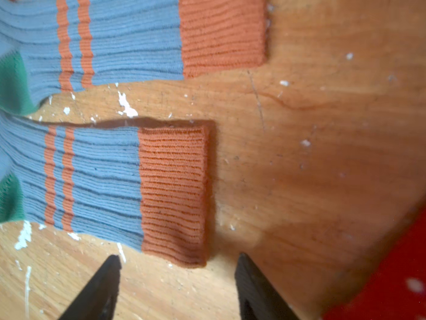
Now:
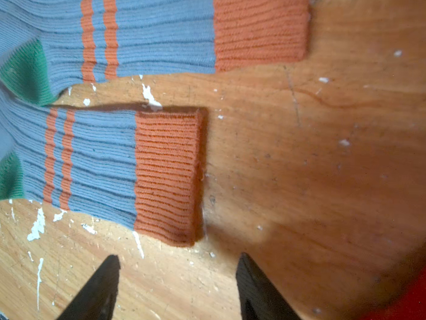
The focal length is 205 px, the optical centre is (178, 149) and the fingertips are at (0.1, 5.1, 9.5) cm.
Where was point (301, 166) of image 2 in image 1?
[268, 167]
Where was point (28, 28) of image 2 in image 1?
[8, 40]
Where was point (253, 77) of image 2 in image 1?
[220, 82]
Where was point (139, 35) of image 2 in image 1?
[111, 44]
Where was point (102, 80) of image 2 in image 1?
[79, 88]
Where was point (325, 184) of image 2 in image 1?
[290, 183]
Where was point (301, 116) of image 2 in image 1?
[265, 119]
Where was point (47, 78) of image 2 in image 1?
[28, 89]
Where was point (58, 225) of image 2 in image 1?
[44, 232]
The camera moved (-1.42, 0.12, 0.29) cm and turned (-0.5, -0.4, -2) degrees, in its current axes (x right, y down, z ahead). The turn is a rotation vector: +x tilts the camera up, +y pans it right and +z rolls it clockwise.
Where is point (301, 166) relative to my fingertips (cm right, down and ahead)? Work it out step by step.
Match in image 1: (268, 167)
Lens distortion: small
With the camera's turn undone = (268, 167) rotated by (0.5, 0.4, 2) degrees = (269, 168)
Shift in x = 269 − 301 = -32 px
Pixels from centre = 269 − 178 = 91 px
Depth = (focal length × move right − pixels from centre × move ahead) ÷ shift = (205 × (-1.42) − 91 × 0.29) ÷ (-32) = (-291.1 − 26.39) ÷ (-32) = -317.49 ÷ (-32) = 9.9 cm
Right of the camera = (x − centre x) × depth ÷ focal length = (301 − 178) × 9.9 ÷ 205 = 5.9 cm
Down from the camera = (y − centre y) × depth ÷ focal length = (166 − 149) × 9.9 ÷ 205 = 0.8 cm
From the fingertips = (right, down, depth) − fingertips = (5.9, 0.8, 9.9) − (0.1, 5.1, 9.5) = (5.8, -4.3, 0.4) cm
Would closing now pinch that exact spot? no
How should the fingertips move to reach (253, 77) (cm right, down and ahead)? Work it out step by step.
Match in image 1: (220, 82)
Lens distortion: small
With the camera's turn undone = (220, 82) rotated by (0.5, 0.4, 2) degrees = (224, 81)
Shift in x = 224 − 253 = -29 px
Pixels from centre = 224 − 178 = 46 px
Depth = (focal length × move right − pixels from centre × move ahead) ÷ shift = (205 × (-1.42) − 46 × 0.29) ÷ (-29) = (-291.1 − 13.34) ÷ (-29) = -304.44 ÷ (-29) = 10.5 cm
Right of the camera ≈ 3.9 cm
Down from the camera ≈ -3.4 cm
From the fingertips = (right, down, depth) − fingertips = (3.9, -3.4, 10.5) − (0.1, 5.1, 9.5) = (3.8, -8.5, 1.0) cm
Would closing now pinch that exact spot? no
